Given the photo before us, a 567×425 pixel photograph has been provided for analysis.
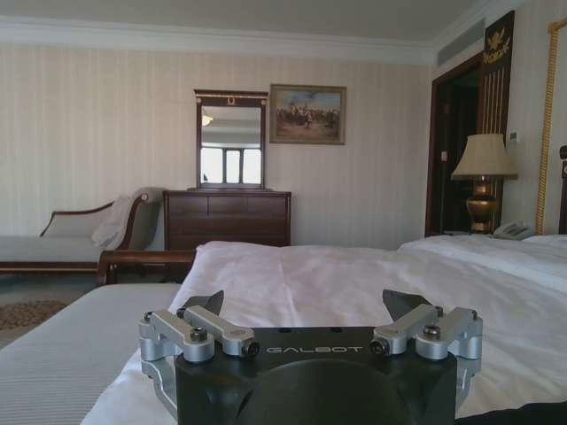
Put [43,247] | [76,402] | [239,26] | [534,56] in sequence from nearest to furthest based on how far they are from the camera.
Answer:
[76,402], [534,56], [43,247], [239,26]

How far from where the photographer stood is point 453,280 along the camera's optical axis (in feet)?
3.474

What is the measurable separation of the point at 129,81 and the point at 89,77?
0.384m

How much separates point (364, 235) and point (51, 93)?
11.286 feet

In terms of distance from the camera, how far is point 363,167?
12.239 feet

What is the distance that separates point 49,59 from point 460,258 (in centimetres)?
392.0

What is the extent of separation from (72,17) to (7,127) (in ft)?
4.008

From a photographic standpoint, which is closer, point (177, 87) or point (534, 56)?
point (534, 56)

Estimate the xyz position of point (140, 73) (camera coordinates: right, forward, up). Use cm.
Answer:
(-143.3, 343.1, 141.8)

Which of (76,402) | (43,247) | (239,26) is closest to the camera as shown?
(76,402)

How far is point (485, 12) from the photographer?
9.443 ft

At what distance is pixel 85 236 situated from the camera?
129.09 inches

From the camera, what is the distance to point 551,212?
2212mm

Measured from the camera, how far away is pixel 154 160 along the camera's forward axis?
3.505m

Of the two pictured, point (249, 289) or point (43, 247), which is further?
point (43, 247)

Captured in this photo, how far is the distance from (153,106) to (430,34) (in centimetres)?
285.6

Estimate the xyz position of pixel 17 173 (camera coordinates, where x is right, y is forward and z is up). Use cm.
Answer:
(-261.3, 337.6, 43.3)

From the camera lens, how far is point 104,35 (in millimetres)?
3363

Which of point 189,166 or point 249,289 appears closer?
point 249,289

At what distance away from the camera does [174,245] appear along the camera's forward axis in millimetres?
3143

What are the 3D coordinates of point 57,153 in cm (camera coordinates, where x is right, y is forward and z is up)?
(-224.0, 340.3, 62.7)

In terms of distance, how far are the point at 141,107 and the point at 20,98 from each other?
1.120m

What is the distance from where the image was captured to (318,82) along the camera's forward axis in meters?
3.618
